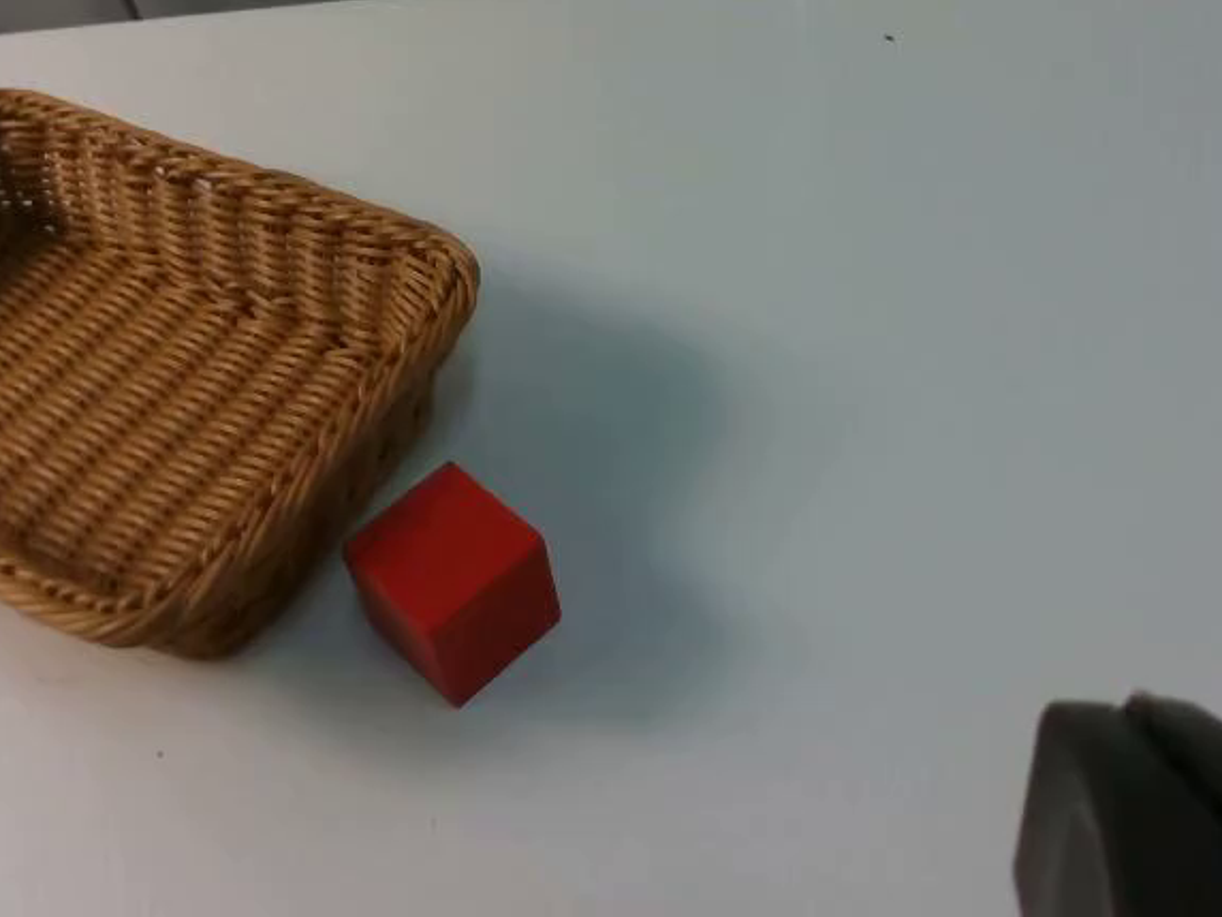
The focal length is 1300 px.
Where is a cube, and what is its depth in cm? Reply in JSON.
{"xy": [453, 580], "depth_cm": 41.0}
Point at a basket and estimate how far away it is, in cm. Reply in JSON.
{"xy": [163, 407], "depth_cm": 53.7}
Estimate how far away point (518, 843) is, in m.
0.407
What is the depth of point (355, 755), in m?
0.431
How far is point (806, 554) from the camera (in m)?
0.467
